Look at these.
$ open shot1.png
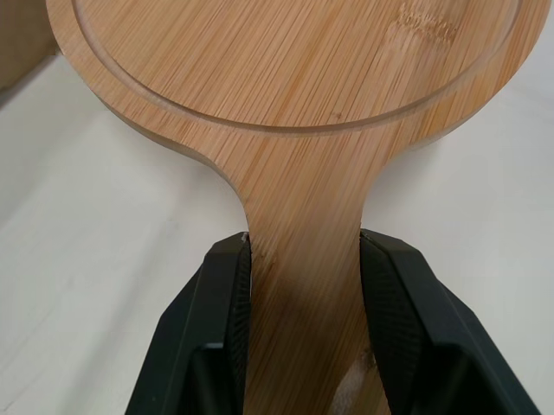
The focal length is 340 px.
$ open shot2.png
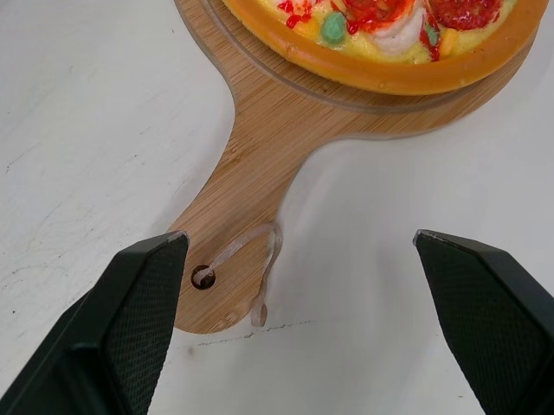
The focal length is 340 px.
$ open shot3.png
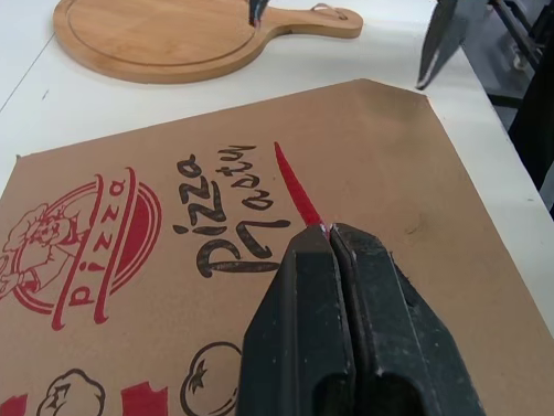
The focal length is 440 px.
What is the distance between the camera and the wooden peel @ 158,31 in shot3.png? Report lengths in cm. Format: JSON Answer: {"estimate_cm": 38.6}
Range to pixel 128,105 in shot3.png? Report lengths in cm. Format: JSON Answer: {"estimate_cm": 33.0}
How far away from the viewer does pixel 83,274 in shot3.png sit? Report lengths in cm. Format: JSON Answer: {"estimate_cm": 15.5}
